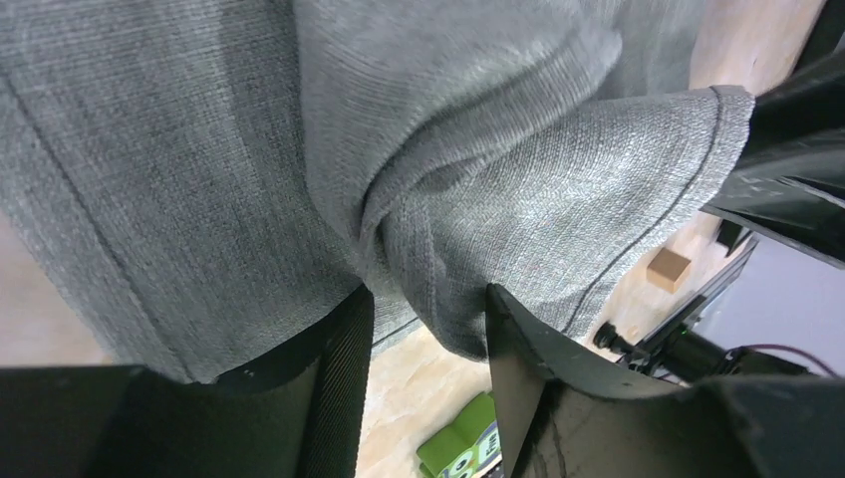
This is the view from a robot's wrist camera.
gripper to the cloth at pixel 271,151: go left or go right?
left
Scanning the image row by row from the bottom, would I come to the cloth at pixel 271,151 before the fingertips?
no
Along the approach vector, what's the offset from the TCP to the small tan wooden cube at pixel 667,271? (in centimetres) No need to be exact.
around 13 cm
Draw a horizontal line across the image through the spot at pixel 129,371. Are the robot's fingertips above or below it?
above
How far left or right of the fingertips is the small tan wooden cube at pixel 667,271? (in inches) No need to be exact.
right by 8 in
